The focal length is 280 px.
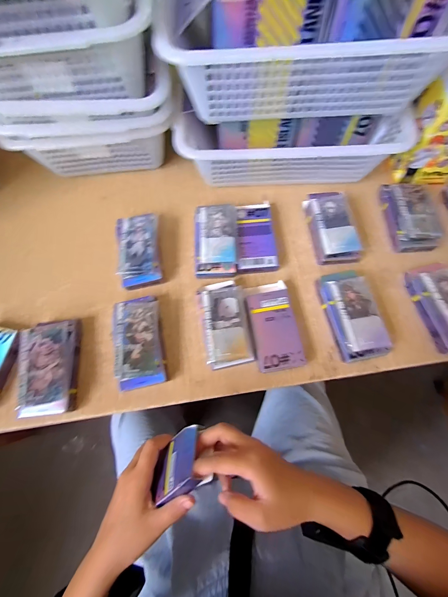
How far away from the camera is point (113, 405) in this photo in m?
0.376

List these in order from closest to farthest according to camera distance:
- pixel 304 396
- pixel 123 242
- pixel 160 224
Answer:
pixel 123 242 < pixel 160 224 < pixel 304 396

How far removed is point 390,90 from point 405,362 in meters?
0.347

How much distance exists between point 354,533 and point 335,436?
297 millimetres

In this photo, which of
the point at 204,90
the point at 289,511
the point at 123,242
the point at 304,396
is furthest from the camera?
the point at 304,396

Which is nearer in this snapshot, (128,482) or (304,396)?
(128,482)

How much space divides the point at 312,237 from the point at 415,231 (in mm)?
148

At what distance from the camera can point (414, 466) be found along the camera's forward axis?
101.4 cm

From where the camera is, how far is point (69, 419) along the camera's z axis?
14.66 inches

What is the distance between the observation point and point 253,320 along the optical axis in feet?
1.261

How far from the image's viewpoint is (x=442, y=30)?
0.976ft

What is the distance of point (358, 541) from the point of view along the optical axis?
26.8cm

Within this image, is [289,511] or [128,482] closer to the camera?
[289,511]

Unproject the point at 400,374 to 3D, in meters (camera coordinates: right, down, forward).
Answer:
(0.702, 0.304, 1.099)

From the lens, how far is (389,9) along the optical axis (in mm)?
273

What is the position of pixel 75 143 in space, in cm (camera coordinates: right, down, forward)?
(-22.9, -23.9, 42.4)

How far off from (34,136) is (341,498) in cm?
59.0

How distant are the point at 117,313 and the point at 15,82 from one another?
0.288m

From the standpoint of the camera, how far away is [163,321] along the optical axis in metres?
0.408

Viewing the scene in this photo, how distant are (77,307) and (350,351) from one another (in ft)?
1.316

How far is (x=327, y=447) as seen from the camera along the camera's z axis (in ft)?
1.697

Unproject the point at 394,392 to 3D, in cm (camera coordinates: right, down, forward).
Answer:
(69.1, 38.3, 111.8)

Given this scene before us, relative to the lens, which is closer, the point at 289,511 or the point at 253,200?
the point at 289,511
